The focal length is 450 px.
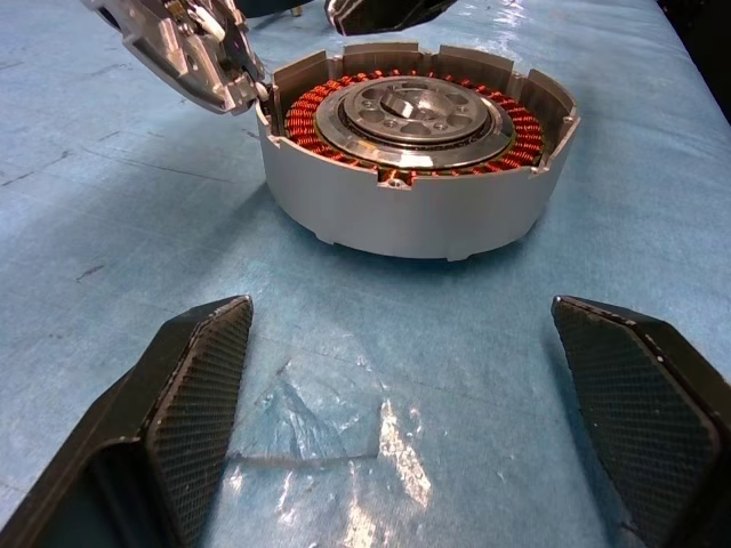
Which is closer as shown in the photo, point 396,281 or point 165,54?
point 165,54

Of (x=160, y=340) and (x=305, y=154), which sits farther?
(x=305, y=154)

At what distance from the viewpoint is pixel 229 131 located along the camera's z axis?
0.582ft

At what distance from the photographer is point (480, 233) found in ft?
0.369

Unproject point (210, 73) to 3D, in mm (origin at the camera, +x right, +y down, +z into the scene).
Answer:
(-36, -48, 104)

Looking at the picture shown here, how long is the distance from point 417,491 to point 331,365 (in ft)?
0.107

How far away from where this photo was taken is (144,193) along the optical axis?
146mm

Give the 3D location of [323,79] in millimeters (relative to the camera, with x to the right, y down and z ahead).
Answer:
(-15, -71, 159)

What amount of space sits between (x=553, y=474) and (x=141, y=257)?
116 millimetres

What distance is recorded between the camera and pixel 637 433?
0.069 meters

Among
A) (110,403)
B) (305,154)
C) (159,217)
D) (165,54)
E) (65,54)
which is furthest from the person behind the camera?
(65,54)

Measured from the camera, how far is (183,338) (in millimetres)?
76

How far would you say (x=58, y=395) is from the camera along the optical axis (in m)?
0.095

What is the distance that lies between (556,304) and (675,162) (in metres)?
0.124

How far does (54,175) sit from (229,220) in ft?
0.220

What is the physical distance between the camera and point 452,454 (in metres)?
0.091

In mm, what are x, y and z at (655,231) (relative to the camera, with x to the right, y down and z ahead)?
(95, -15, 146)

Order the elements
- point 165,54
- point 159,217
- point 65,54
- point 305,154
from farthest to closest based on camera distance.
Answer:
1. point 65,54
2. point 159,217
3. point 305,154
4. point 165,54

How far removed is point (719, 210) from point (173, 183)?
0.624ft

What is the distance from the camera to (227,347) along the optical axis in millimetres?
90

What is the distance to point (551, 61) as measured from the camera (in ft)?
0.831

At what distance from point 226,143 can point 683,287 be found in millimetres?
160
